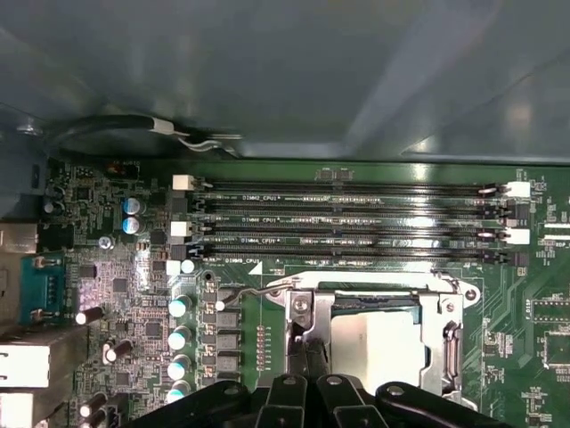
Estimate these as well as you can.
* **distance camera to the cpu near <373, 342>:** 163 mm
* **measured depth of the point at <200, 41>:** 73 mm
* **farther from camera (the point at <431, 45> vs the point at <282, 84>):** The point at <282, 84>
* **farther item, the point at <43, 104> vs the point at <46, 387>:** The point at <46, 387>
* **greater camera distance (the point at <85, 76>, the point at <228, 366>):** The point at <228, 366>
* **true distance the point at <46, 387> to the cpu near <373, 342>:** 140 mm
* **the point at <228, 366> to the point at <431, 45> straight line:** 151 mm
